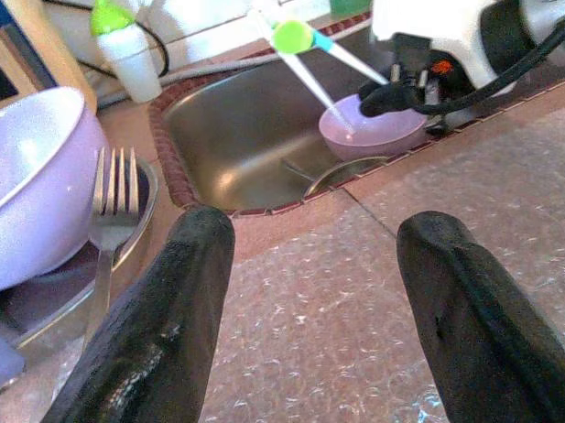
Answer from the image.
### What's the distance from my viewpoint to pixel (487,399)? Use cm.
Approx. 6.2 centimeters.

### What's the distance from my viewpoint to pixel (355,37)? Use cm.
Approx. 50.8 centimeters.

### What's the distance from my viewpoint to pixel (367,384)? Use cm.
Approx. 13.5 centimeters.

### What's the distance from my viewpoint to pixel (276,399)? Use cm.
Approx. 13.9 centimeters.

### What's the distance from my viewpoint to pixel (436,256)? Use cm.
Approx. 7.9 centimeters.

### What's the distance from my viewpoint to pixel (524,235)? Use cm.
Approx. 16.5 centimeters.

